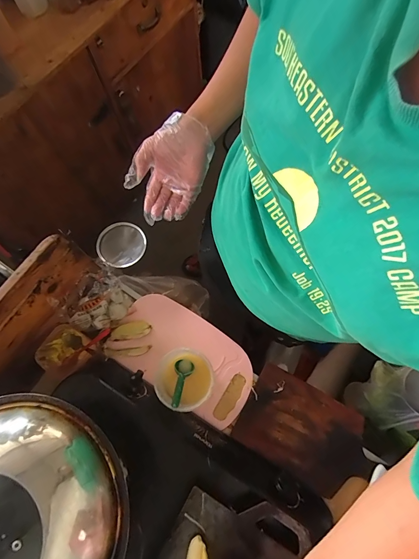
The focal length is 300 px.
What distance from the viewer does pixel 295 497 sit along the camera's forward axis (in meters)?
0.545

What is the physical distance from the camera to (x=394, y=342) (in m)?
0.266

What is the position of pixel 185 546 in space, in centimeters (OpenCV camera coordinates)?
(-3.7, 41.1, 46.7)

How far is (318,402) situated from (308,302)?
15.39 inches

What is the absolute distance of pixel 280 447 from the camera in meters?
0.617

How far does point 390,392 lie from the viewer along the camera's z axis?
2.449 feet

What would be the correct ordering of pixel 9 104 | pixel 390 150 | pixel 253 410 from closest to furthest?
pixel 390 150 → pixel 253 410 → pixel 9 104

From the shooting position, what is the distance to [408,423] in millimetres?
664

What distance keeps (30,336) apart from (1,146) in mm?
641

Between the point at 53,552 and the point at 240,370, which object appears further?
the point at 240,370

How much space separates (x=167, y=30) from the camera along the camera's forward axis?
3.691 feet

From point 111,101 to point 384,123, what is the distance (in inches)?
47.18

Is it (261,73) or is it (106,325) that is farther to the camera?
(106,325)

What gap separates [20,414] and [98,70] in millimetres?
1048

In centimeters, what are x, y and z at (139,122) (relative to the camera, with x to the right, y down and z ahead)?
(-30.6, -69.2, 133.1)

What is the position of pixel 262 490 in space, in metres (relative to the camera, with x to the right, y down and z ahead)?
(0.098, 0.386, 0.555)

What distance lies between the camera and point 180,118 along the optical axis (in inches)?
18.10

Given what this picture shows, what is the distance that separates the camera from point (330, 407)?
64.2 cm

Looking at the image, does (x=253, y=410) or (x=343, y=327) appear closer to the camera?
(x=343, y=327)

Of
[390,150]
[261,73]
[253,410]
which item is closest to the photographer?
[390,150]

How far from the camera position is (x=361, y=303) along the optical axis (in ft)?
0.861

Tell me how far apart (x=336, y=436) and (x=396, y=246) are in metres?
0.549

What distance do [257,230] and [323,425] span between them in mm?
488
